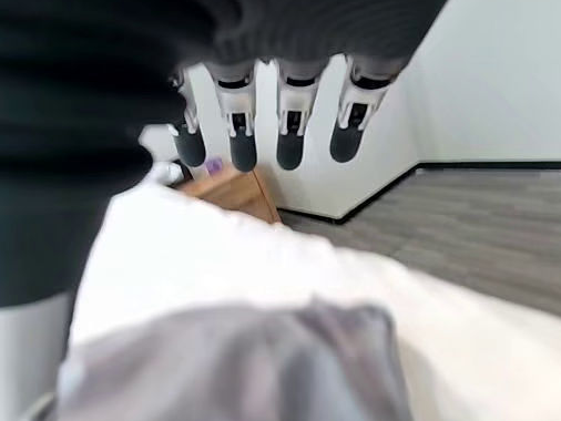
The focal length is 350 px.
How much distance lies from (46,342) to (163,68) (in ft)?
0.211

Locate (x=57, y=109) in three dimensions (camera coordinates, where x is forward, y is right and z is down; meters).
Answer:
(0.049, -0.033, -0.015)

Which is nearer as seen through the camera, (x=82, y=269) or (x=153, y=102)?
(x=153, y=102)

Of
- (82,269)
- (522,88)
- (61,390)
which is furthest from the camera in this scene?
(522,88)

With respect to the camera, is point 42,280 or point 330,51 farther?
point 330,51

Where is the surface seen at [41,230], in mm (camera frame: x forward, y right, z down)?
(60, -43, 4)

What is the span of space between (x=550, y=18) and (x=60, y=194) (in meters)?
2.066

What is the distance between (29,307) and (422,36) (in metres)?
0.106

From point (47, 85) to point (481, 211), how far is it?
190.9cm

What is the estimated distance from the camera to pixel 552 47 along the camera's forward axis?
1609 millimetres

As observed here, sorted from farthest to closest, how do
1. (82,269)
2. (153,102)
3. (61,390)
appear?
(61,390) > (82,269) > (153,102)

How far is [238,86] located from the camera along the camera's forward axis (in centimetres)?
13.9

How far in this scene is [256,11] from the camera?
0.067 metres

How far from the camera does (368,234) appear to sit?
6.116 feet

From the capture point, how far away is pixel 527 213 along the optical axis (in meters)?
1.566

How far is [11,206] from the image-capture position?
5.4 cm

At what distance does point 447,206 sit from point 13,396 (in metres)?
1.979

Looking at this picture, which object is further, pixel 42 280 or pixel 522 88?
pixel 522 88

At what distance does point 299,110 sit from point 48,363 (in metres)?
0.130

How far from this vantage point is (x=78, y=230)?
0.066 metres

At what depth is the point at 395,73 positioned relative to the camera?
10.8 cm

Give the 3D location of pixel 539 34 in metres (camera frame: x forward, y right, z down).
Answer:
(1.621, 1.113, -0.759)

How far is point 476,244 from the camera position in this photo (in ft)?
4.913
